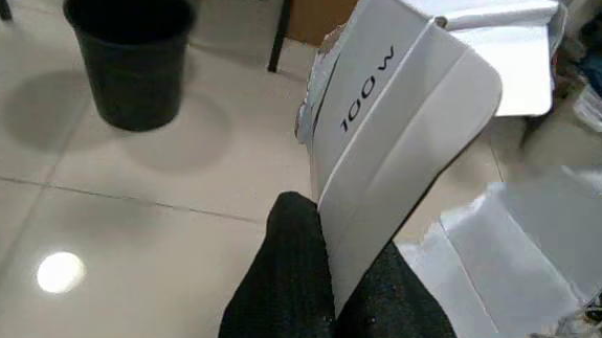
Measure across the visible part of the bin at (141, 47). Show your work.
Actual span ~ 22.6 cm
Edges: (84, 67), (188, 32)
Apparent span = sqrt((188 - 84)**2 + (67 - 32)**2) = 110 px
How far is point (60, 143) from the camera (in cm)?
92.3
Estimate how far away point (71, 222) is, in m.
0.833
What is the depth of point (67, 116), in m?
0.967
